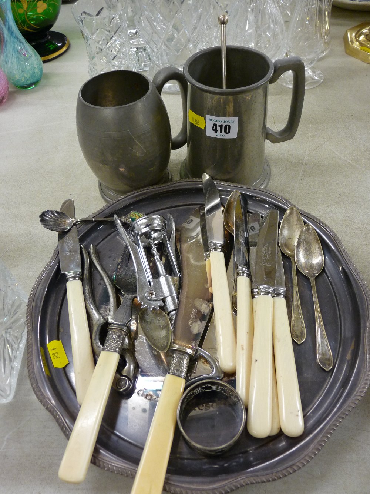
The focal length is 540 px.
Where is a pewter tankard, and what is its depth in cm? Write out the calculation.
Location: (235, 114)
Endpoints: (219, 179), (251, 49)
Size in the image = sqrt((251 - 219)**2 + (179 - 49)**2) = 134 px
True size ~ 12.4 cm
Depth = focal length * true size / size in the image = 540 * 12.4 / 134 = 50.0 cm
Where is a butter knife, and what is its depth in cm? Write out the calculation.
Location: (75, 304)
Endpoints: (65, 200), (81, 402)
Size in the image = sqrt((81 - 65)**2 + (402 - 200)**2) = 203 px
True size ~ 15.7 cm
Depth = focal length * true size / size in the image = 540 * 15.7 / 203 = 41.8 cm
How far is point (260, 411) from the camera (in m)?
0.361
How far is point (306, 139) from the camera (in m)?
0.648
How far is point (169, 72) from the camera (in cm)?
49.9
